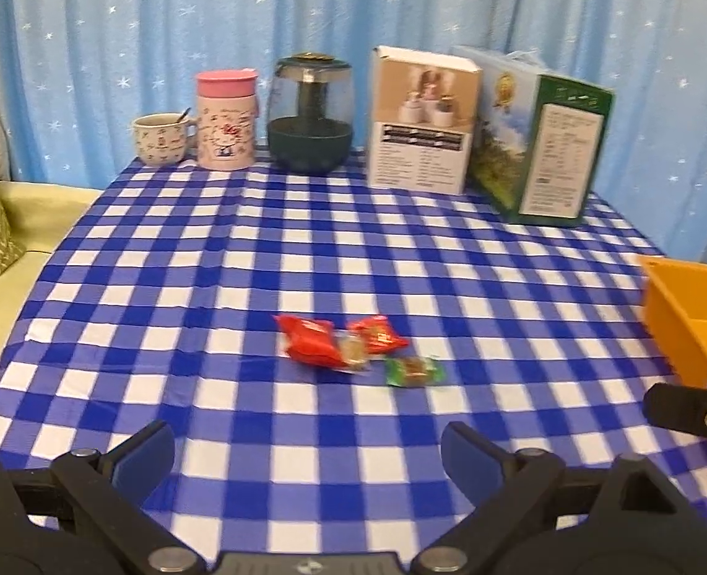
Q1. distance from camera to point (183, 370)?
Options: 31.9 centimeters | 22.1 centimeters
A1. 31.9 centimeters

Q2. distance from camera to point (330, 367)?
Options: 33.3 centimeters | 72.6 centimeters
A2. 33.3 centimeters

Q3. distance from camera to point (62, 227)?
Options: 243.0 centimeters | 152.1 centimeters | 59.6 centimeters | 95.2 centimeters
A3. 95.2 centimeters

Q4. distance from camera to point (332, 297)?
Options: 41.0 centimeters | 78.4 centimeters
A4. 41.0 centimeters

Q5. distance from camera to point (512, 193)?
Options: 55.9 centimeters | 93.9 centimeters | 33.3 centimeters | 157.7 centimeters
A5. 55.9 centimeters

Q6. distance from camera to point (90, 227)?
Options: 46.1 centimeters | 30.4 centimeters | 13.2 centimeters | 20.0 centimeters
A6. 46.1 centimeters

